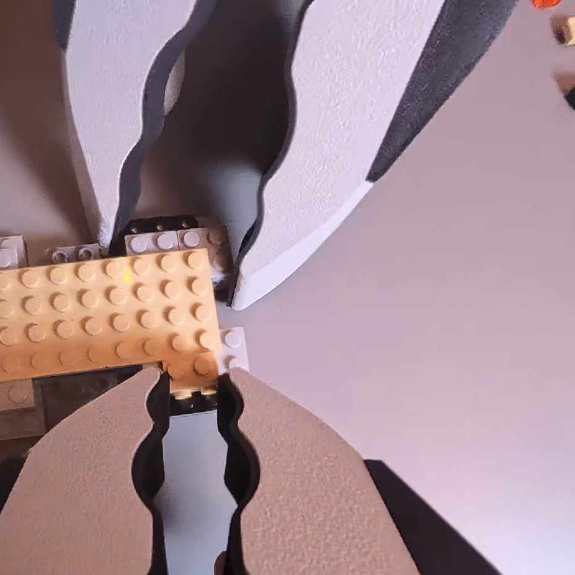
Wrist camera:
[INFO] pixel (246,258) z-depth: 15.0 centimeters
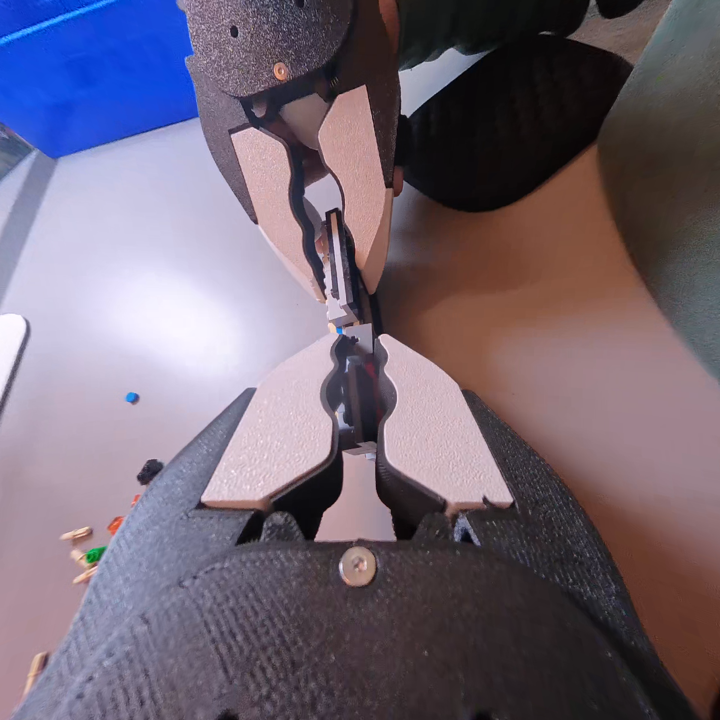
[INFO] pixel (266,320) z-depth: 23.2 centimeters
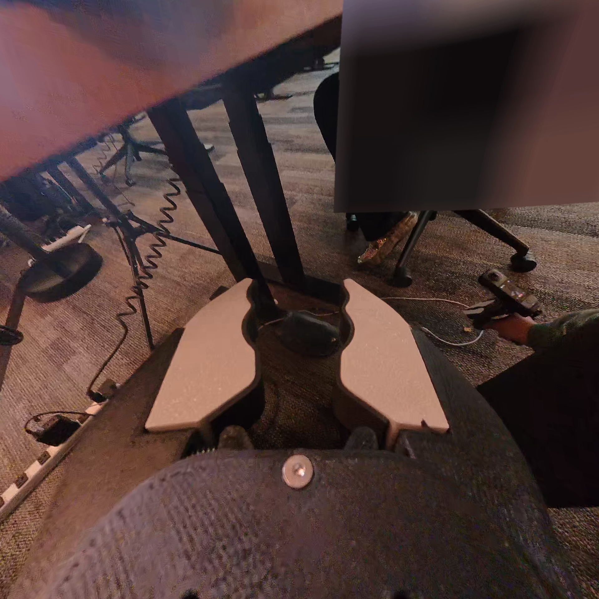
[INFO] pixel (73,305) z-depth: 120.8 centimeters
